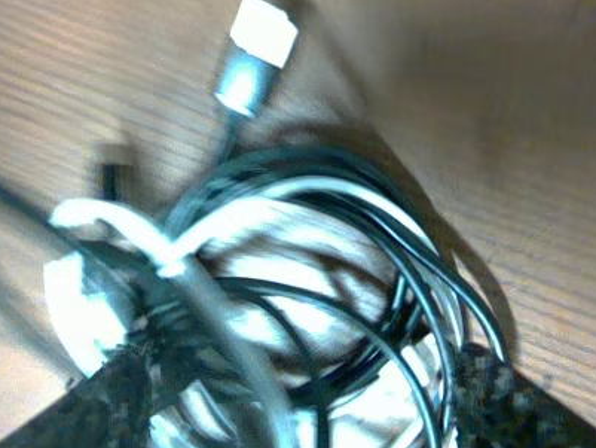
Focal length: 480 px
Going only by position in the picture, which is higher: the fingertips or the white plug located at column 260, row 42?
the white plug located at column 260, row 42
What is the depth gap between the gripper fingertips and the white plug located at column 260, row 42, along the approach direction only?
approx. 3.0 in
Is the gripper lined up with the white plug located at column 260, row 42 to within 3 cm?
no
